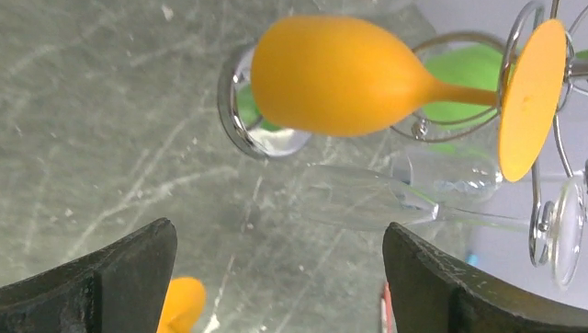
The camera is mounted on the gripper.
Verify: point [453, 31] has smaller depth from the camera than point [220, 285]. (yes/no) Answer: no
hey which is further back, point [37, 196] or point [30, 288] Answer: point [37, 196]
Tell me how far it is between point [369, 56] and point [30, 288]. I need it in metres. Answer: 0.195 metres
Work out how far point [20, 9] is from the camera's viewpoint. I need it in metres. Answer: 0.334 metres
What's the distance to point [369, 56] from the camera position in metres? Answer: 0.225 metres
How far is point [220, 285] from point [37, 196] in metres? Answer: 0.222 metres
